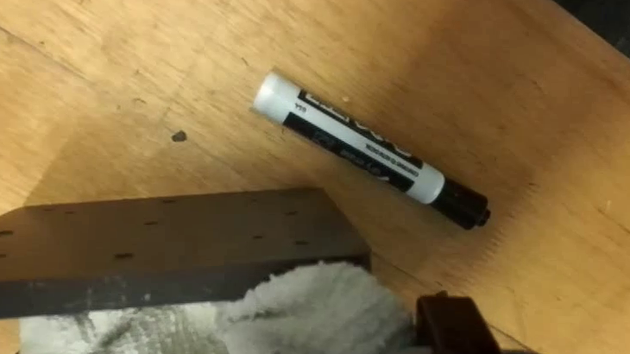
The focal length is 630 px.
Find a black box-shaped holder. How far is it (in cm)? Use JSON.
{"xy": [67, 258], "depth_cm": 17.9}
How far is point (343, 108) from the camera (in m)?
0.289
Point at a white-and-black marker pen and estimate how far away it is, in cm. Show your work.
Location: (286, 103)
Opposite edges: (260, 88), (485, 221)
Apparent size = √((485 − 260)² + (221 − 88)²) = 261 px
Physical size ≈ 11.8 cm
Depth = focal length × physical size / apparent size = 630 × 11.8 / 261 = 28.5 cm
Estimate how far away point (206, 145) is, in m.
0.286
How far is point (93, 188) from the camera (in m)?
0.285
